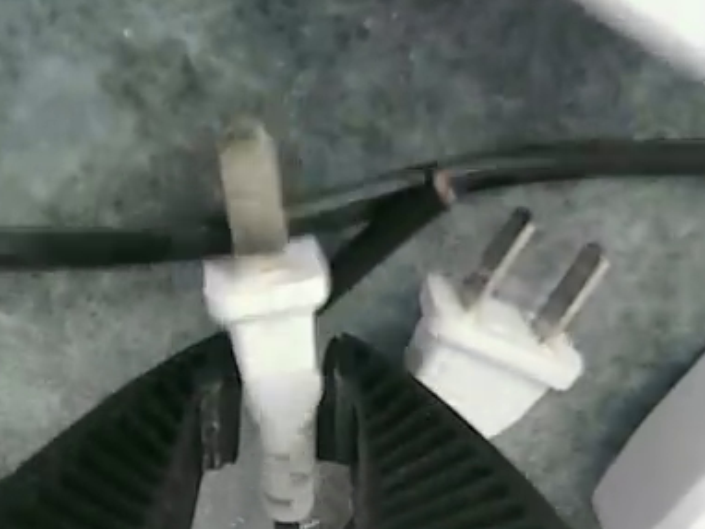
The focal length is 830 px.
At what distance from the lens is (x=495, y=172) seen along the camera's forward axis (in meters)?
0.113

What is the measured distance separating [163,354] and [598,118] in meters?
0.074

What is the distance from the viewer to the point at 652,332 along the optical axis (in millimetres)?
128

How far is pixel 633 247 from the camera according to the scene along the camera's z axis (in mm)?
121

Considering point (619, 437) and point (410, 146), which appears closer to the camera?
point (410, 146)

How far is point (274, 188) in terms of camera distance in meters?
0.109

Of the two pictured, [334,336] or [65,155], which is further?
[334,336]

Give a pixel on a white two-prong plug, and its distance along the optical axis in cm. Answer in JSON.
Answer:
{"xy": [270, 295], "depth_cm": 10.4}

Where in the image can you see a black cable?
(67,244)

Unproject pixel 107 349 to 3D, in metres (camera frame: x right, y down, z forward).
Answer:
(-0.038, 0.013, 0.129)

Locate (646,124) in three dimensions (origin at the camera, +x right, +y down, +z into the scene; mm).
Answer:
(39, -19, 113)

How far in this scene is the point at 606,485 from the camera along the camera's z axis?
138 mm

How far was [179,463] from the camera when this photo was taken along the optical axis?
0.343ft

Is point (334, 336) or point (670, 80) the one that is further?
point (334, 336)

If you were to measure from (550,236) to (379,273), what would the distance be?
0.082 feet

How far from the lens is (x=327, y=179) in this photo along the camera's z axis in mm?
114

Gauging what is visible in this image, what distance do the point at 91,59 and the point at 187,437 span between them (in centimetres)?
5.0

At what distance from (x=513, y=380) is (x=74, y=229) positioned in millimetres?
67

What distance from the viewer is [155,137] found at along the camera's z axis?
109 mm
